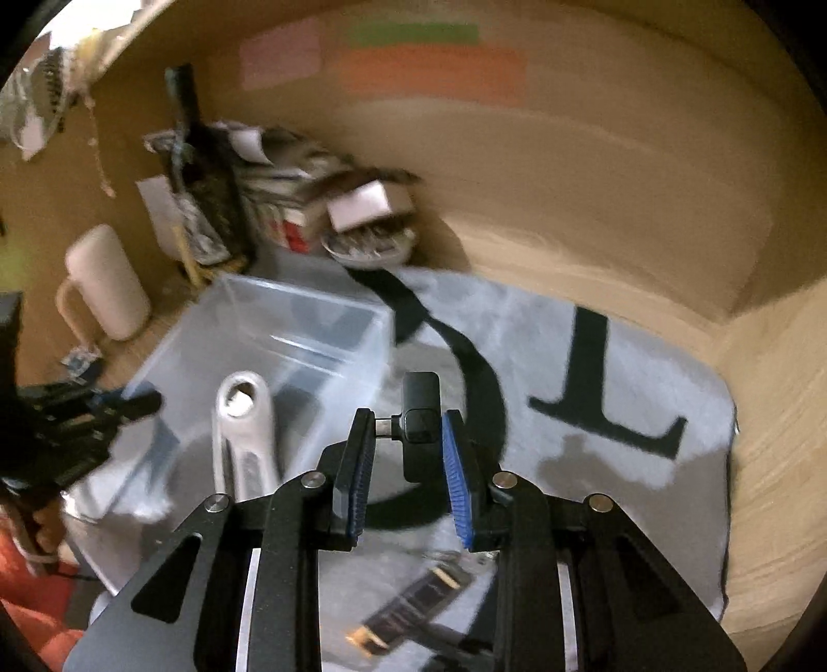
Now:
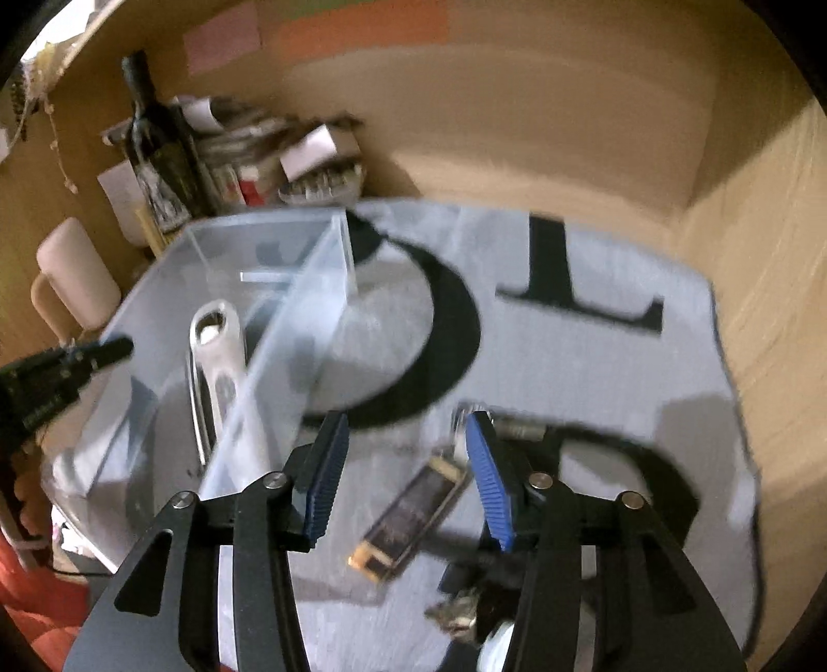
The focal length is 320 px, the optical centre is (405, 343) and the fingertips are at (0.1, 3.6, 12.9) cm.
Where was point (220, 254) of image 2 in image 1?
[256, 311]
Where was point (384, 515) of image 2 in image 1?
[385, 607]
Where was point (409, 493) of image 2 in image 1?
[410, 591]
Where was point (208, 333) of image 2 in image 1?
[238, 406]
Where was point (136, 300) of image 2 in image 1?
[166, 351]
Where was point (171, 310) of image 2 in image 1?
[201, 356]
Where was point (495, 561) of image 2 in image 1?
[473, 658]
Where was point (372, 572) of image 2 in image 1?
[367, 650]
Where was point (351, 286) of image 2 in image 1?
[387, 373]
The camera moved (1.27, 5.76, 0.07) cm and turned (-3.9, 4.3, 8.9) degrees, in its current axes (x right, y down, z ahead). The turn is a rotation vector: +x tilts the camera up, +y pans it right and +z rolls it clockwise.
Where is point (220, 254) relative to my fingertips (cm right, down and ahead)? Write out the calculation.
Match in image 1: (256, 311)
Lens distortion: too large to triangulate
Depth ≈ 25.2 cm
Right of the camera ≈ -17.1 cm
Down from the camera ≈ -8.2 cm
From the fingertips = (right, down, depth) - fingertips = (-17.1, -8.2, 25.2) - (0.1, 3.6, 12.9) = (-17.2, -11.8, 12.3) cm
Is that point where the fingertips would close? no
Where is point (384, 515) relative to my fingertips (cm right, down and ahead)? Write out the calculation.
Match in image 1: (385, 607)
Lens distortion: too large to triangulate
Depth ≈ 15.6 cm
Right of the camera ≈ -1.1 cm
Down from the camera ≈ 9.4 cm
From the fingertips = (right, down, depth) - fingertips = (-1.1, 9.4, 15.6) - (0.1, 3.6, 12.9) = (-1.2, 5.8, 2.7) cm
Is that point where the fingertips would close? no
